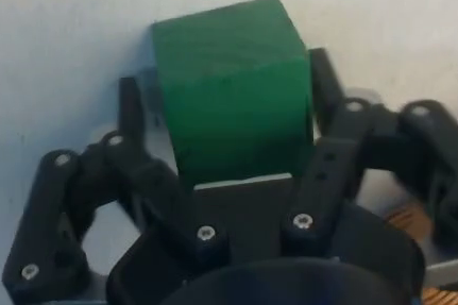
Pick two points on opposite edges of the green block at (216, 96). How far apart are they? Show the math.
Physical size: about 4.7 cm
Endpoints: (164, 105), (310, 80)
Size in pixels = sqrt((310 - 164)^2 + (105 - 80)^2) = 148 px
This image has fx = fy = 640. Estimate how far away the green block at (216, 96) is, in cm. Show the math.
Distance from the camera = focal length * physical size / size in pixels = 640 * 4.7 / 148 = 20.3 cm
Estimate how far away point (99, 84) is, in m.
0.26
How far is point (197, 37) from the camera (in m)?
0.23
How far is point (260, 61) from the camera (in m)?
0.21
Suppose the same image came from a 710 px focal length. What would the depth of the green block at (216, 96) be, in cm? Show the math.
Distance from the camera = focal length * physical size / size in pixels = 710 * 4.7 / 148 = 22.5 cm
